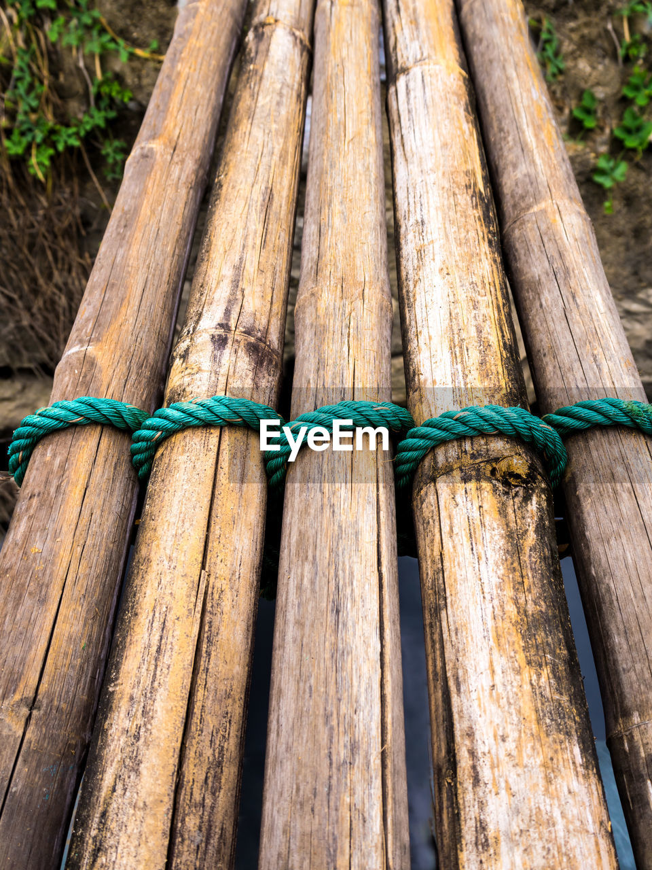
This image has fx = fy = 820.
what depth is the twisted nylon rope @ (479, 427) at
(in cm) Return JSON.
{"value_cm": 57.6}
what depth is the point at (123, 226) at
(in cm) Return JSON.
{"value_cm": 72.7}
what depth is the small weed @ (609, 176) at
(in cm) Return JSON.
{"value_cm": 108.8}
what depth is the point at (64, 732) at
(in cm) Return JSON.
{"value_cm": 55.4}
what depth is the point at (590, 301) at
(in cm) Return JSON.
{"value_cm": 65.2}
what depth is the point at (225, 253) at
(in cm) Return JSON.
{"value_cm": 69.2}
